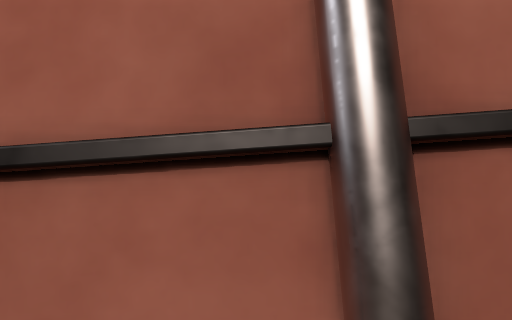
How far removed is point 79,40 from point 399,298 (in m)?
0.364

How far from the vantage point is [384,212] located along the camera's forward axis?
0.938 ft

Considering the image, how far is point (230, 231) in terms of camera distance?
33.3 centimetres

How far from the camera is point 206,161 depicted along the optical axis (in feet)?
1.132

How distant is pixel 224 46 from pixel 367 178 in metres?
0.182

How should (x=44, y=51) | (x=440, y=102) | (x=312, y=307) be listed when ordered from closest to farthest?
(x=312, y=307), (x=440, y=102), (x=44, y=51)

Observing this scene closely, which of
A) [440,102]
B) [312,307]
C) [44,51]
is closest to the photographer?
[312,307]

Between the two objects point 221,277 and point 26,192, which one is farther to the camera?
point 26,192

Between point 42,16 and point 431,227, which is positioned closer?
point 431,227

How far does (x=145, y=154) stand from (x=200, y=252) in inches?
3.83

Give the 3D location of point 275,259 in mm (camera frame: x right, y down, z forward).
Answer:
(17, 85, 327)

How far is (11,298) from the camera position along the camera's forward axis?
0.334m

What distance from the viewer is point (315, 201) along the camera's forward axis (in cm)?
33.3

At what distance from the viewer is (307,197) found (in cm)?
33.4

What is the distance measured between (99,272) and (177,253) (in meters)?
0.070

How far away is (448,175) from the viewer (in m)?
0.330

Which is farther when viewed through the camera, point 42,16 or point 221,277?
point 42,16

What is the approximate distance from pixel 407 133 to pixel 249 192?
0.460ft

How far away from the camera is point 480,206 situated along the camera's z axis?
0.324m

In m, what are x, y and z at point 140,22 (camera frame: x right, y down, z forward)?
(-0.113, -0.134, 0.373)

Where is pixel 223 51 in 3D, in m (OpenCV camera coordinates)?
(-0.031, -0.103, 0.362)

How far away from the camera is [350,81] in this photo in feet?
1.014

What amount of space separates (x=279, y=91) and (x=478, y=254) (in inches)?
8.62
